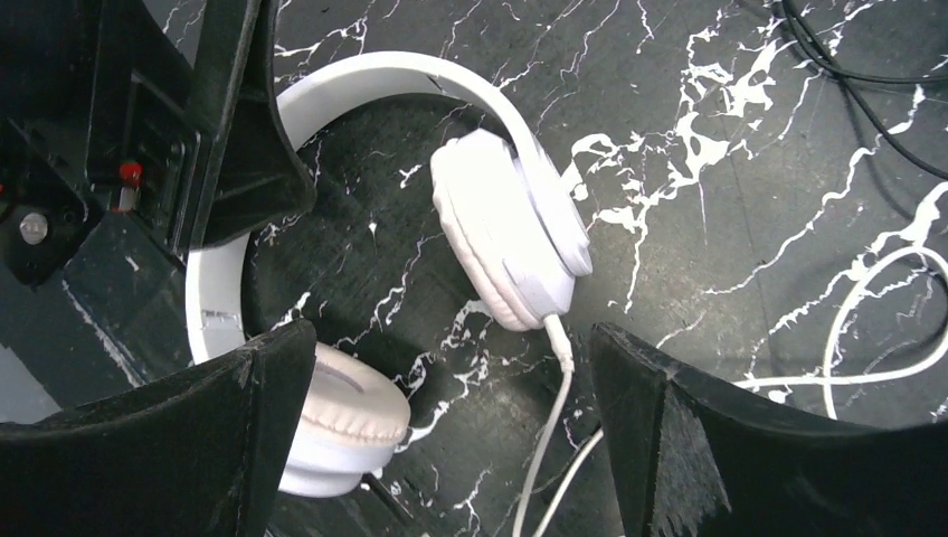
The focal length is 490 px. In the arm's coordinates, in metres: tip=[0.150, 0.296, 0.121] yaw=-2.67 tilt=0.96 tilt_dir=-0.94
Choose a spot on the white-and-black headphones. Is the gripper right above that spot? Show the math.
White-and-black headphones: pixel (511, 224)
Going straight down, the gripper lands at: (501, 321)
Gap right in the image: about 0.015 m
Gap up in the image: about 0.038 m
Image right, in the arm's axes = (cos(yaw), sin(yaw)) = (cos(-2.67), sin(-2.67)) = (-0.891, -0.454)
Image up, in the arm's axes = (-sin(yaw), cos(yaw)) = (0.454, -0.891)
Move = gap right * image right + gap up * image up = 0.015 * (-0.891, -0.454) + 0.038 * (0.454, -0.891) = (0.004, -0.041) m
New position = tip + move = (0.150, 0.296) + (0.004, -0.041) = (0.154, 0.255) m
Distance to move = sqrt(0.004^2 + (-0.041)^2) = 0.041 m
Lined up (within 0.02 m)? 0.041 >= 0.02, so no
